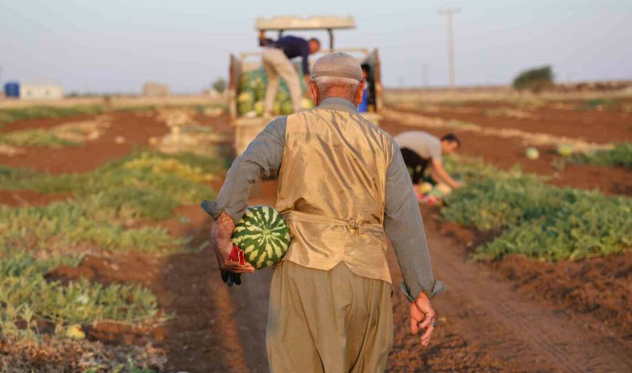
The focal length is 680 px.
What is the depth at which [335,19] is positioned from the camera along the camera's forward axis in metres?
11.6

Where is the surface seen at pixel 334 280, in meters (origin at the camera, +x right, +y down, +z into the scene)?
(0.08, 0.39, 2.84)

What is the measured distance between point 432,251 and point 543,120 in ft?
82.9

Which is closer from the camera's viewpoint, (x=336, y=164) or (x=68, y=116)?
(x=336, y=164)

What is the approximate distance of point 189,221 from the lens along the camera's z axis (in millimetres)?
9742

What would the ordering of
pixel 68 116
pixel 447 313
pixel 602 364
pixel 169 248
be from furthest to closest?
pixel 68 116 > pixel 169 248 > pixel 447 313 > pixel 602 364

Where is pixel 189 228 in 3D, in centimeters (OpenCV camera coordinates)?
(-172, 57, 931)

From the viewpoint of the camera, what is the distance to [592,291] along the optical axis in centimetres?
580

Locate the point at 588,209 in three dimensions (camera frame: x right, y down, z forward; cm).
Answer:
(293, 25, 736)

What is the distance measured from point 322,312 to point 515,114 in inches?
1458

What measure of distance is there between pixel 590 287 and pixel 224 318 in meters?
3.14

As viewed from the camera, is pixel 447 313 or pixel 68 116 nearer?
pixel 447 313

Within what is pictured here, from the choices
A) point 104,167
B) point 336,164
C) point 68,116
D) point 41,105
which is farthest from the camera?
point 41,105

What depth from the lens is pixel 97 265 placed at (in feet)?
22.4

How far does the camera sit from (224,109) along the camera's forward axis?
2184 inches

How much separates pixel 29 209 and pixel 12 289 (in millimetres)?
3723

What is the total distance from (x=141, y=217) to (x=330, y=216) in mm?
7040

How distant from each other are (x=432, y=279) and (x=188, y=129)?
25.8m

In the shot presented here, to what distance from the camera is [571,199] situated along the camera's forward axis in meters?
8.42

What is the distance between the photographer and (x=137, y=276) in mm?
6805

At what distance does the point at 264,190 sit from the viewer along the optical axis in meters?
11.8

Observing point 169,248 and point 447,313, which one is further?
point 169,248

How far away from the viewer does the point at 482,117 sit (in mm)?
36469
